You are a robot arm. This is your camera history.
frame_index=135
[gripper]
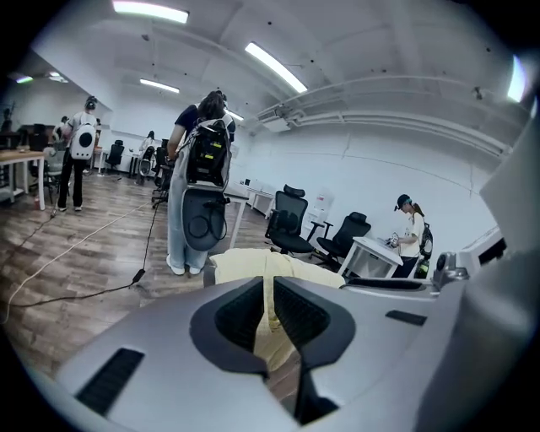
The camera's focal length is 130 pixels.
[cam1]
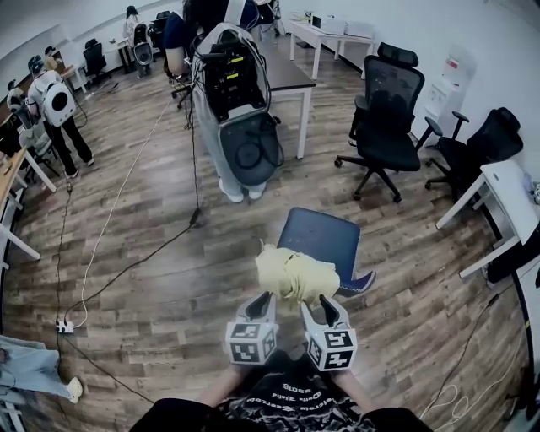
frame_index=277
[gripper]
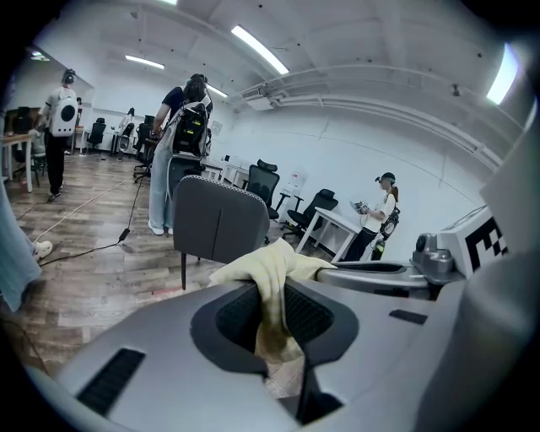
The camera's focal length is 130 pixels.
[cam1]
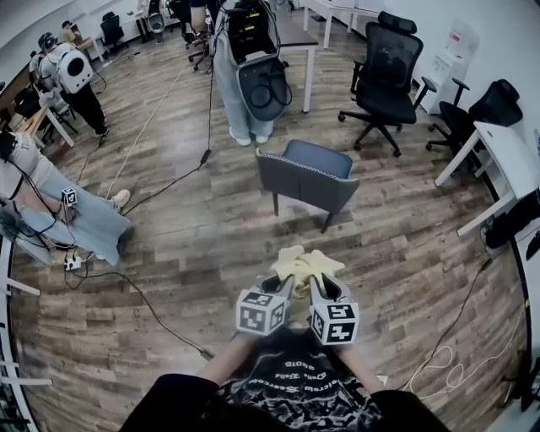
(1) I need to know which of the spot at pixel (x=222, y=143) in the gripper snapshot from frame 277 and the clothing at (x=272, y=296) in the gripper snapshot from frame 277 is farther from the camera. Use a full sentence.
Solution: The spot at pixel (x=222, y=143) in the gripper snapshot from frame 277 is the more distant one.
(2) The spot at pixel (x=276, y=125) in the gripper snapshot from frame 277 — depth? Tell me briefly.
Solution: Looks like 10.4 feet.
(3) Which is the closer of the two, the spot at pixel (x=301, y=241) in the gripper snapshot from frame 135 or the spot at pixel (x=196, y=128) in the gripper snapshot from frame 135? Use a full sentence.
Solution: The spot at pixel (x=196, y=128) in the gripper snapshot from frame 135 is closer to the camera.
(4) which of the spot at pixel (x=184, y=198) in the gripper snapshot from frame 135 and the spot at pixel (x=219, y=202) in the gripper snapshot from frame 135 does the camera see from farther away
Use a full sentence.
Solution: The more distant is the spot at pixel (x=219, y=202) in the gripper snapshot from frame 135.
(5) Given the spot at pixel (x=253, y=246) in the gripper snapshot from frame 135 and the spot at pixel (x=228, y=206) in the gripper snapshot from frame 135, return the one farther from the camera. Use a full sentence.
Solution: The spot at pixel (x=228, y=206) in the gripper snapshot from frame 135 is the farther one.
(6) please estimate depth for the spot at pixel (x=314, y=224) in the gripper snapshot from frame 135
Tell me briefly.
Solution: Looks like 5.0 feet.
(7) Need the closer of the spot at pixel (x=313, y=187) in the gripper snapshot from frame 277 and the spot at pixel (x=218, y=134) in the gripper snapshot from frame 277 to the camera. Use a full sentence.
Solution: The spot at pixel (x=313, y=187) in the gripper snapshot from frame 277 is the nearer one.
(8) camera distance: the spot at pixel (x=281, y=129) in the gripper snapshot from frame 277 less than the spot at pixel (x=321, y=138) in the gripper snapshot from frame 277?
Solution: No.
